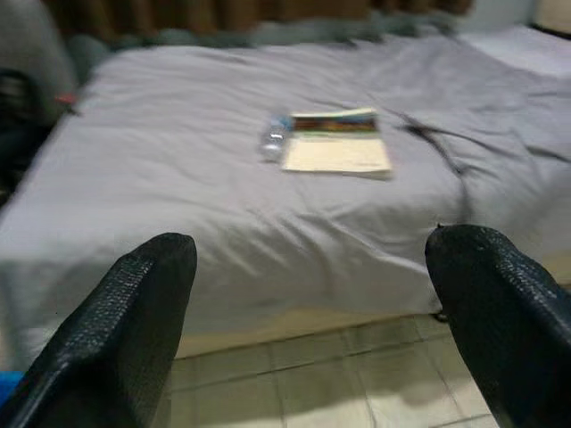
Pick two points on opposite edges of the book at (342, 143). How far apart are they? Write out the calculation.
Physical span: about 19.7 cm
Edge pixels: (287, 143), (383, 143)
Span in pixels = 383 - 287 = 96 px
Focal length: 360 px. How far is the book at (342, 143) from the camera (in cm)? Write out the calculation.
Depth = focal length * physical span / span in pixels = 360 * 19.7 / 96 = 73.9 cm
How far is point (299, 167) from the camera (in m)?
0.681
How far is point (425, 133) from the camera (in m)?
0.750
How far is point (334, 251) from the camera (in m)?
0.611
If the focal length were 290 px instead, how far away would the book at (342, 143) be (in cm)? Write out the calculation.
Depth = focal length * physical span / span in pixels = 290 * 19.7 / 96 = 59.5 cm
